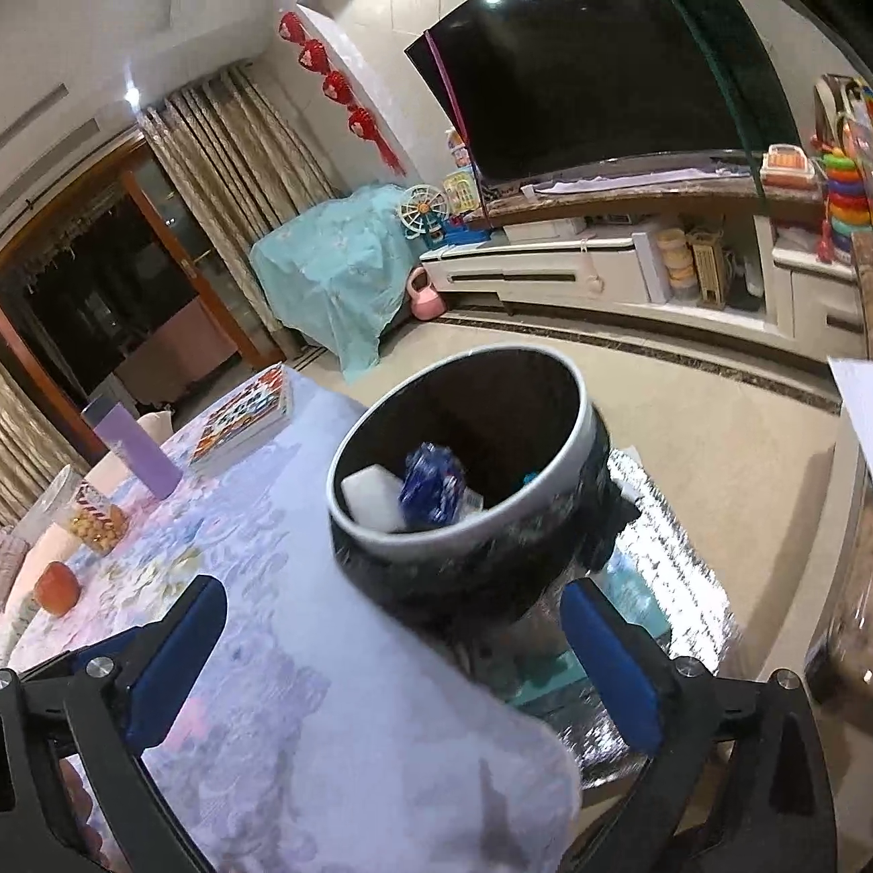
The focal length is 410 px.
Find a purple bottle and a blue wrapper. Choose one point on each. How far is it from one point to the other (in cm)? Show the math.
Purple bottle: pixel (114, 426), depth ≈ 51.7 cm
Blue wrapper: pixel (432, 492), depth ≈ 29.5 cm
Gap in the image plane ≈ 44.8 cm
Depth gap = 51.7 - 29.5 = 22.2 cm
Distance = √(gap in the image plane² + depth gap²) = √(44.8² + 22.2²) = 50.0 cm
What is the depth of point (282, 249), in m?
2.097
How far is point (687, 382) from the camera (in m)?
0.823
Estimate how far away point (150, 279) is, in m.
2.869
